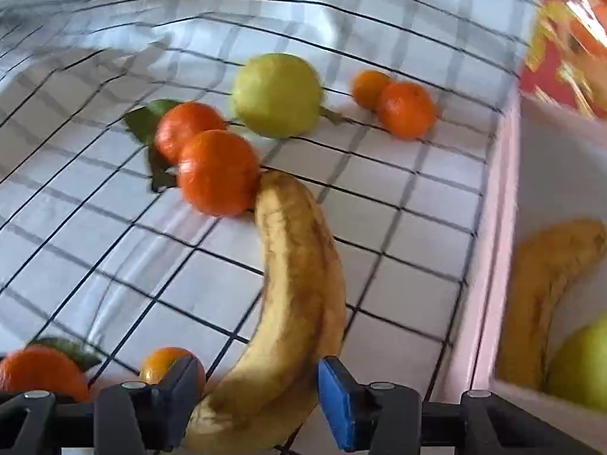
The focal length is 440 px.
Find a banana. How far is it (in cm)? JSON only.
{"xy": [266, 395], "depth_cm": 15.6}
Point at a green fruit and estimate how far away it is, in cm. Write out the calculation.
Location: (275, 90)
Edges: (232, 90), (321, 100)
Size in pixels = sqrt((321 - 232)^2 + (100 - 90)^2) = 90 px
Actual size ≈ 5.9 cm
Distance from the camera = focal length * actual size / size in pixels = 440 * 5.9 / 90 = 28.8 cm
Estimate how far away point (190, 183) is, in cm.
23.1
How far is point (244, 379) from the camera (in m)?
0.161
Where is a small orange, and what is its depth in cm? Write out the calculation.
Location: (220, 173)
Edges: (218, 130), (218, 215)
Size in pixels = 215 - 130 = 85 px
Actual size ≈ 4.7 cm
Distance from the camera = focal length * actual size / size in pixels = 440 * 4.7 / 85 = 24.3 cm
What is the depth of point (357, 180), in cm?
27.2
